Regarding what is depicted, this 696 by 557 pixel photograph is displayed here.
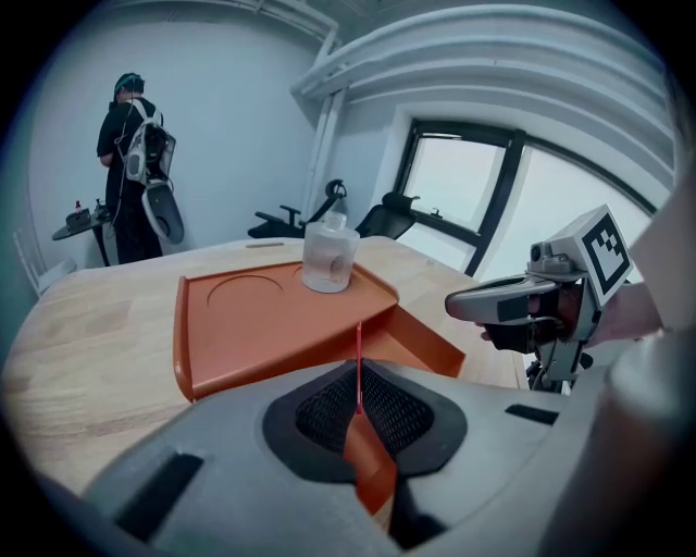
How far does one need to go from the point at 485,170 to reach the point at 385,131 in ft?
2.790

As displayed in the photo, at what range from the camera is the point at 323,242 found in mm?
167

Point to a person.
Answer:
(117,132)

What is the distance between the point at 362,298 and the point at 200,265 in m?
0.358

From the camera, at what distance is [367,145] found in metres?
1.235

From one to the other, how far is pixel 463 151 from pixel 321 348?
5.344ft

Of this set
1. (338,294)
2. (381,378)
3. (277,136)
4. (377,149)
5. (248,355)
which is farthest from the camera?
(277,136)

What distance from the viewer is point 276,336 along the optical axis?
0.413ft

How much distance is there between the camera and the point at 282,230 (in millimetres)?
1303

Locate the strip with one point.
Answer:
(359, 354)

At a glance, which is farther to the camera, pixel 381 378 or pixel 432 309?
pixel 432 309

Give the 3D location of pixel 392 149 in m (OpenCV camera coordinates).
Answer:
(0.327, -1.080, 1.153)

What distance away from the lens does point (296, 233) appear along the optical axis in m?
1.330

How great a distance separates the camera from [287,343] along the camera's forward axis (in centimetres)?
12.4

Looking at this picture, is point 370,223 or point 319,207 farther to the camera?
point 319,207

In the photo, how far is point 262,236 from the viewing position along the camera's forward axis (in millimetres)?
1293

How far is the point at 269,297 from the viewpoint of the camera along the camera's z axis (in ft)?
0.540

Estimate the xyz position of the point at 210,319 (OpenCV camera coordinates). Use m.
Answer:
(-0.126, 0.036, 0.116)

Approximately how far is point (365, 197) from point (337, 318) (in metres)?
1.425
